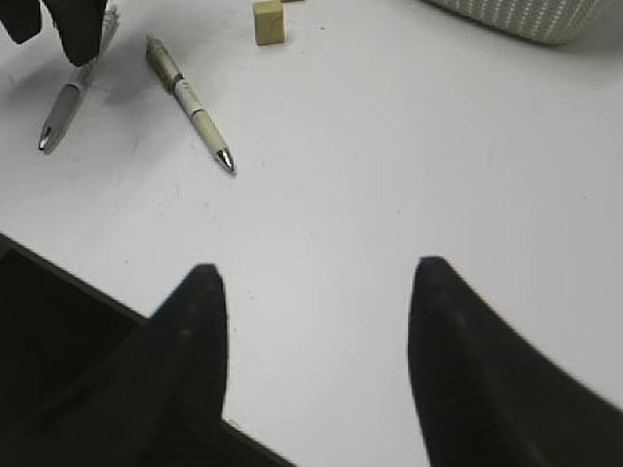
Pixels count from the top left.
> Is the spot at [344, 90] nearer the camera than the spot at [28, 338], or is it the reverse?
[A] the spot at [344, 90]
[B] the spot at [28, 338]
A
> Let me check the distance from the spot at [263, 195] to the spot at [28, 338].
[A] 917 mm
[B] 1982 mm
A
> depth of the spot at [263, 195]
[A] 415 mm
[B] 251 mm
A
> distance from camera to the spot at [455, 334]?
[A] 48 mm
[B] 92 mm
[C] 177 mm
B
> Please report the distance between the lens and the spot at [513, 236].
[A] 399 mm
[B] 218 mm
A
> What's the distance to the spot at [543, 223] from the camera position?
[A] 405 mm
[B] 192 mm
A
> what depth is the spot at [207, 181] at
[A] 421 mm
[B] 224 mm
A
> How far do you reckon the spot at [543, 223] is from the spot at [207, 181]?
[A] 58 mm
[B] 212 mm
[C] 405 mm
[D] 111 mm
B
